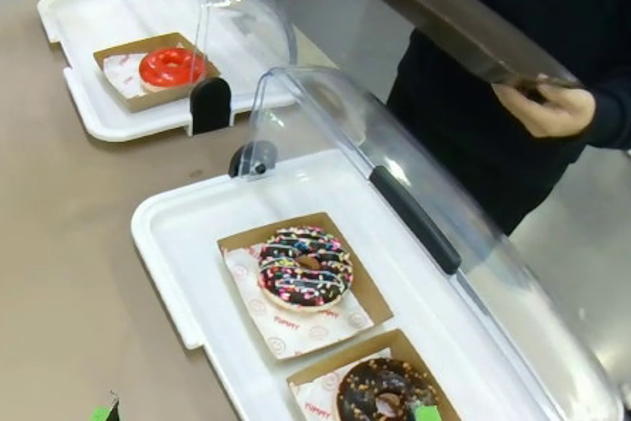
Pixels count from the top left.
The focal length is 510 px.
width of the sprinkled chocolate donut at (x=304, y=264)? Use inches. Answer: The sprinkled chocolate donut at (x=304, y=264) is roughly 3.6 inches across.
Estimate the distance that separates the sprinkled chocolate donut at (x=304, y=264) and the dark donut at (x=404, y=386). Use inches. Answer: In the real scene, the sprinkled chocolate donut at (x=304, y=264) and the dark donut at (x=404, y=386) are separated by 5.9 inches, point to point.
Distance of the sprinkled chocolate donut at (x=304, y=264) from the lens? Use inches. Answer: Judging by eye, the sprinkled chocolate donut at (x=304, y=264) is 19.5 inches from the camera.
